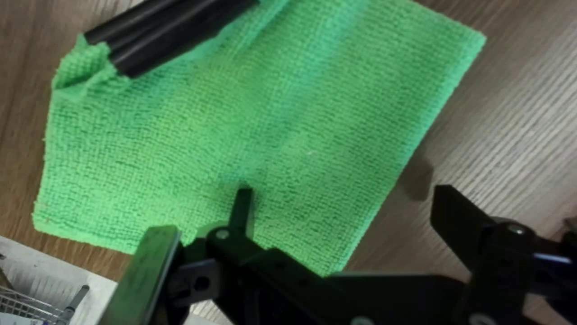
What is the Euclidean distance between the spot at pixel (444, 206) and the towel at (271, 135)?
It comes to 8.5cm.

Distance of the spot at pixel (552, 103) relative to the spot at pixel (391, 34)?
The distance is about 8.0cm.

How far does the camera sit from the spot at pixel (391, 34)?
Looks like 13.2cm.

